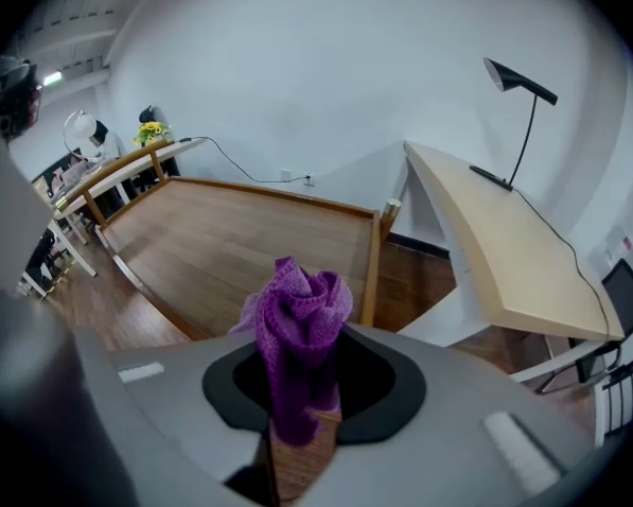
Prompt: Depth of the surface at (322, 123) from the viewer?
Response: Estimated at 30.3 inches.

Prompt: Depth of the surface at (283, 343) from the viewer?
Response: Estimated at 2.9 inches.

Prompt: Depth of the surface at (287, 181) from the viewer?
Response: Estimated at 44.9 inches.

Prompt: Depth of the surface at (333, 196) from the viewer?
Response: Estimated at 42.9 inches.

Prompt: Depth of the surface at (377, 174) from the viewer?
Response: Estimated at 34.1 inches.

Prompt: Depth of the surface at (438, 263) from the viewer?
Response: Estimated at 40.9 inches.

